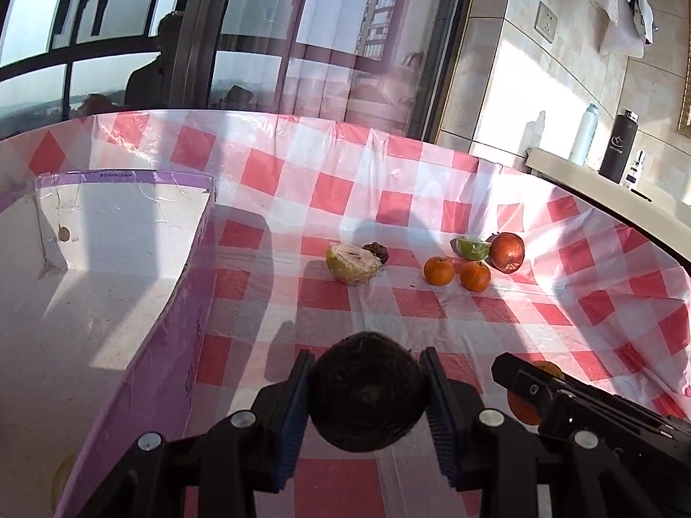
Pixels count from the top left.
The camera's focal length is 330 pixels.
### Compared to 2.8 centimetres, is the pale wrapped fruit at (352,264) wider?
Yes.

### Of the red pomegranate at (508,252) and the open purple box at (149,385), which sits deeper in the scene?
The red pomegranate.

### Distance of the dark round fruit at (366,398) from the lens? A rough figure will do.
10 centimetres.

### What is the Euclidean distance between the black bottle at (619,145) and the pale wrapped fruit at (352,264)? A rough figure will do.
74 centimetres.

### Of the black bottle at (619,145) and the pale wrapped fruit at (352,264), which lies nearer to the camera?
The pale wrapped fruit.

